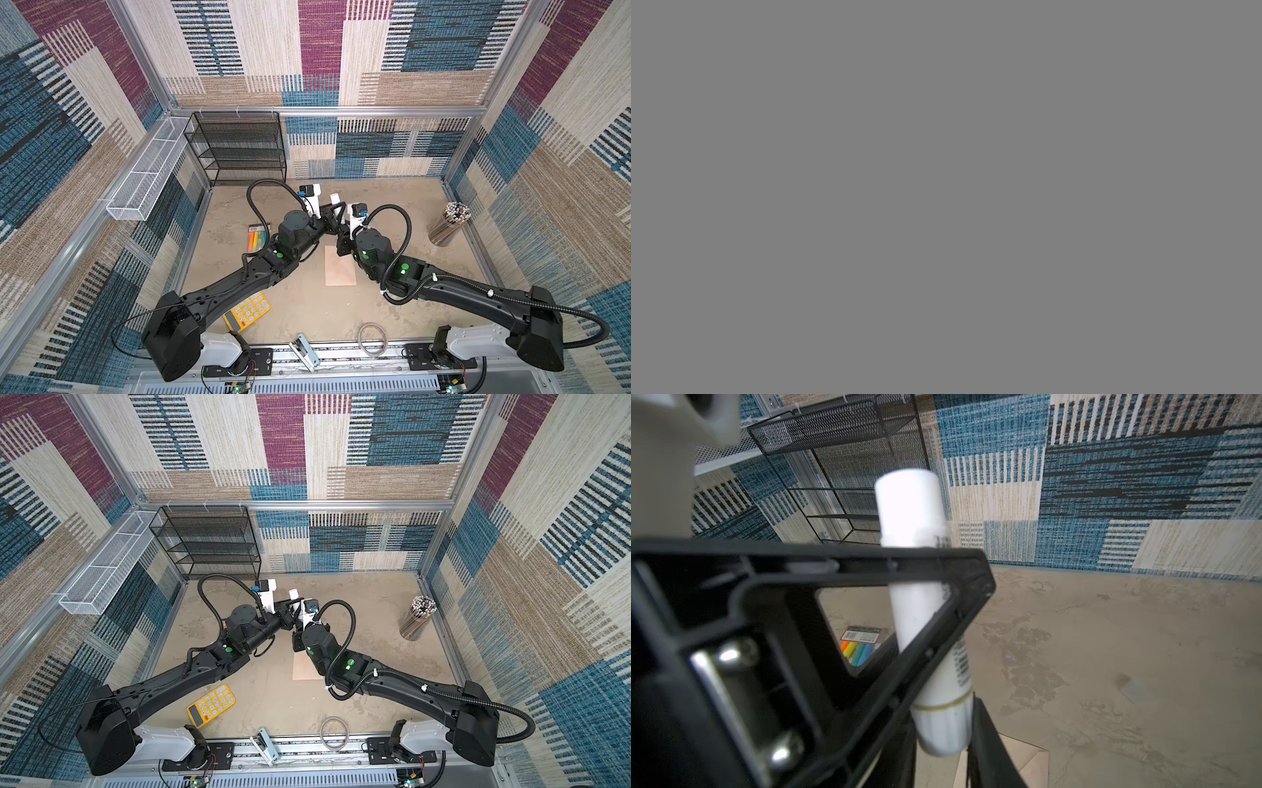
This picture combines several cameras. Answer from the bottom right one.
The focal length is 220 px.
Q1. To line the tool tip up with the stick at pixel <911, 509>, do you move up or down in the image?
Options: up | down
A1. up

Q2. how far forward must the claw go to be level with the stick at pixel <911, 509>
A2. 14 millimeters

